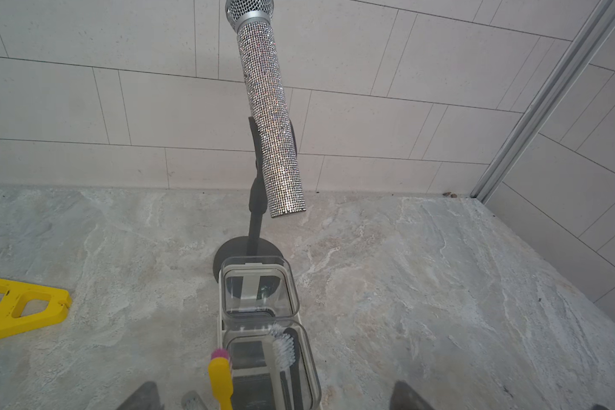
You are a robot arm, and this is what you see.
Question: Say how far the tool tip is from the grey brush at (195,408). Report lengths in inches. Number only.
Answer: 9.7

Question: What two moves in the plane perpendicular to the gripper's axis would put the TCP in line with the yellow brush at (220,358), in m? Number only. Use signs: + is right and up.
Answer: (-0.034, -0.059)

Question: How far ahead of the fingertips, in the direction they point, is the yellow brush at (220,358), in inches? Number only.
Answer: 2.4

